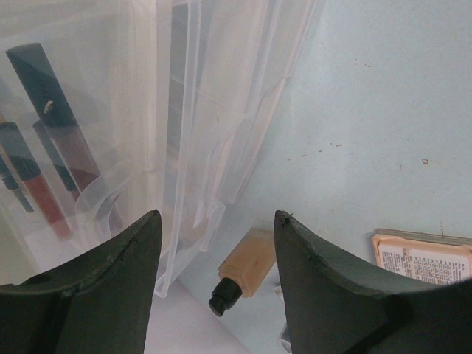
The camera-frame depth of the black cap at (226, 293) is thirty centimetres.
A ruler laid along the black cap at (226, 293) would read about three centimetres.
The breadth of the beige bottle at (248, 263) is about four centimetres.
